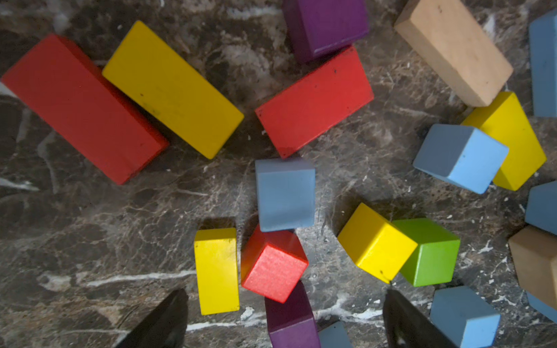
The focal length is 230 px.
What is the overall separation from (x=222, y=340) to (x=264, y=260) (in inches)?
3.63

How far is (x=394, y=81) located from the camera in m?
0.137

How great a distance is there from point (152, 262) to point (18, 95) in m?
0.100

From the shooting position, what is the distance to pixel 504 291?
202mm

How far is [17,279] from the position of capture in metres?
0.136

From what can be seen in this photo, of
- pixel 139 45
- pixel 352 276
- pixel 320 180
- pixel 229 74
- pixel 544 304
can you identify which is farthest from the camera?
pixel 544 304

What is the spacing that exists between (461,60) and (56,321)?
11.27 inches

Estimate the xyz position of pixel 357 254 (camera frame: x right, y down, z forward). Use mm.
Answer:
(48, 46, 135)

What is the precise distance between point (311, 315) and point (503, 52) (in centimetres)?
20.2

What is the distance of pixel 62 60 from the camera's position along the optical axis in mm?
100

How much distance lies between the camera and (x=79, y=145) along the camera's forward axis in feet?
0.358

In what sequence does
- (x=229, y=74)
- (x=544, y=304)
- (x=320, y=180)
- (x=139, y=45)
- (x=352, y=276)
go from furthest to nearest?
(x=544, y=304), (x=352, y=276), (x=320, y=180), (x=229, y=74), (x=139, y=45)

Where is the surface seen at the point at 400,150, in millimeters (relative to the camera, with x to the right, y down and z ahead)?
(83, -15, 150)

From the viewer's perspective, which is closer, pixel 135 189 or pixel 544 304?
pixel 135 189

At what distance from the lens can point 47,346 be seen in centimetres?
14.9

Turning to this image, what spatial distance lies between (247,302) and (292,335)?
0.131 feet

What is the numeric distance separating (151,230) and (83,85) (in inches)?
3.10

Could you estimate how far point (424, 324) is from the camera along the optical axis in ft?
0.239

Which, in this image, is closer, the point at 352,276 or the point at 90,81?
the point at 90,81

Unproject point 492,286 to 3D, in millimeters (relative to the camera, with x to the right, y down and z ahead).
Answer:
(194, 96, 198)

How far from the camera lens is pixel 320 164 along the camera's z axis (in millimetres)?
145

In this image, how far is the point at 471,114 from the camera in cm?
14.8
